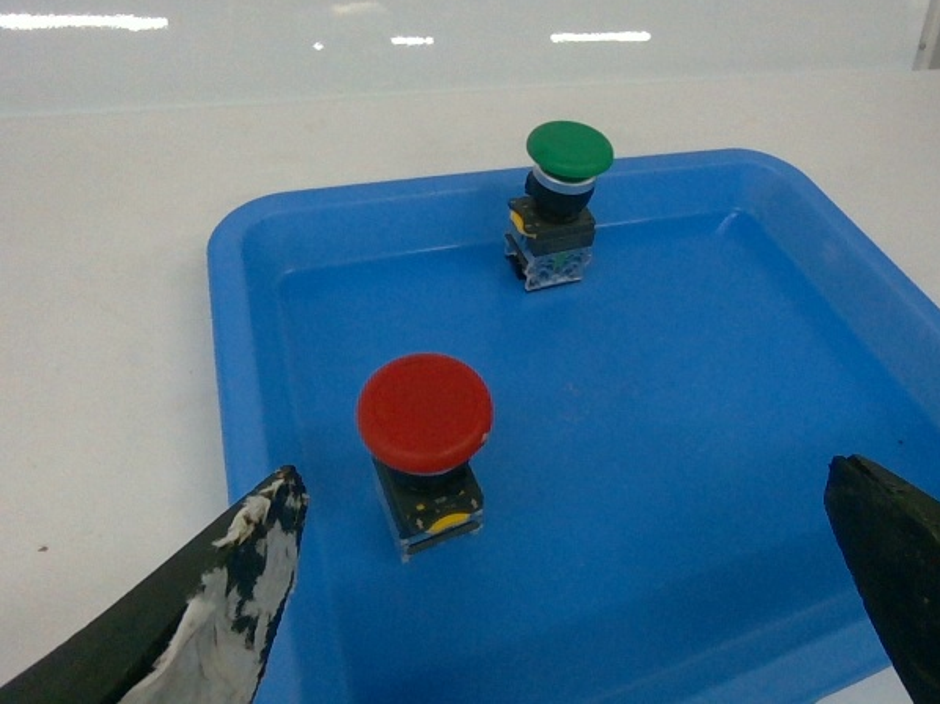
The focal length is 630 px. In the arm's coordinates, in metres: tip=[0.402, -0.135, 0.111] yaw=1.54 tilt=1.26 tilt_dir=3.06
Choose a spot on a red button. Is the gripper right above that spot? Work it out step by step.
Red button: at (423, 415)
Spot straight below the gripper: (481, 692)
Gap right in the image ≈ -0.026 m
Gap up in the image ≈ 0.052 m
Image right, in the arm's axes = (cos(yaw), sin(yaw)) = (cos(1.54), sin(1.54)) = (0.031, 1.000)
Image up, in the arm's axes = (-sin(yaw), cos(yaw)) = (-1.000, 0.031)
Move = gap right × image right + gap up × image up = -0.026 × (0.031, 1.000) + 0.052 × (-1.000, 0.031) = (-0.053, -0.024) m
New position = tip + move = (0.402, -0.135) + (-0.053, -0.024) = (0.349, -0.159) m
Length of the move = √((-0.053)² + (-0.024)²) = 0.058 m
Lined up (within 0.02 m)? 0.058 ≥ 0.02, so no
